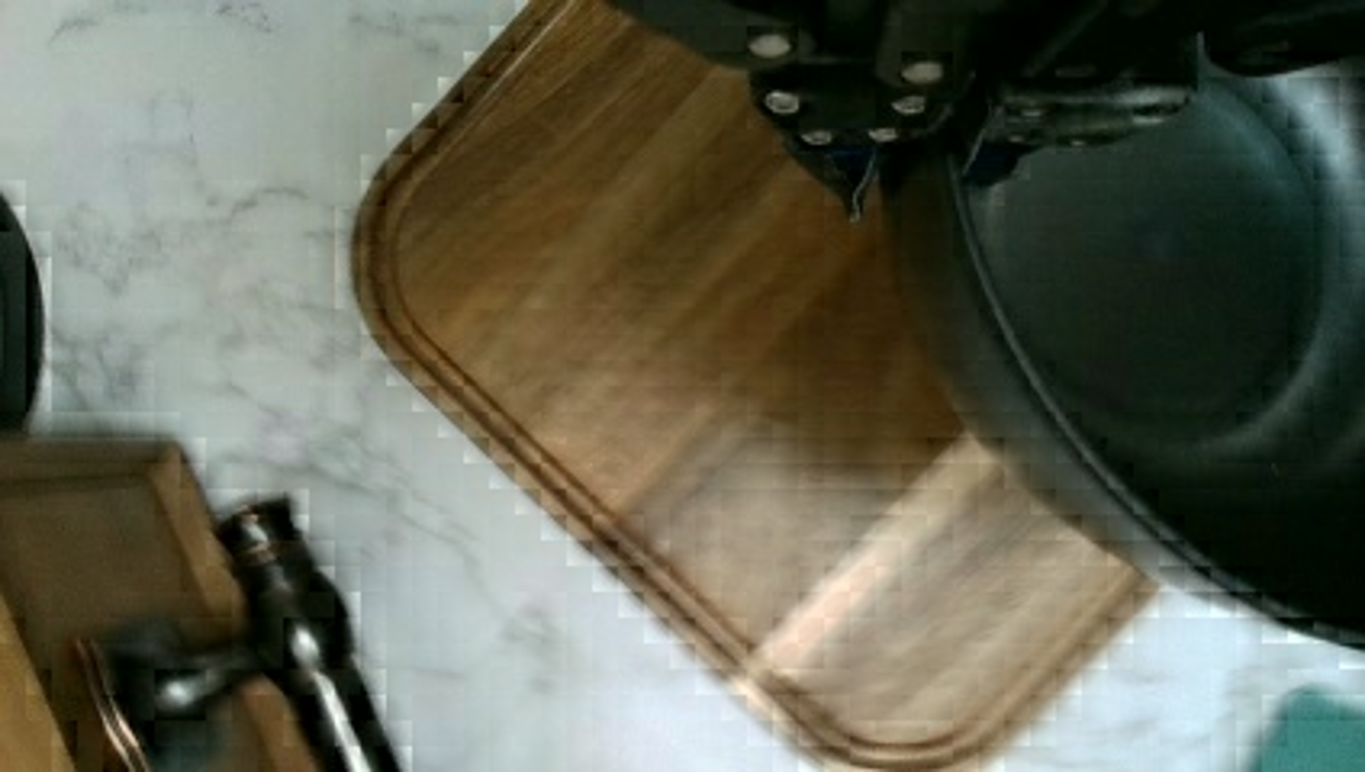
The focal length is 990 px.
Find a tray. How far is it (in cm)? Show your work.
Pixel: (629, 291)
Edge pixels: (445, 101), (1056, 687)
Span in pixels = √((1056 - 445)² + (687 - 101)²) = 847 px
Real span ≈ 30.4 cm
Depth = focal length × real span / span in pixels = 990 × 30.4 / 847 = 35.5 cm
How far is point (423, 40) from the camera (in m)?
0.375
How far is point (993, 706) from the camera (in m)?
0.359
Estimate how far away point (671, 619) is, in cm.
35.8
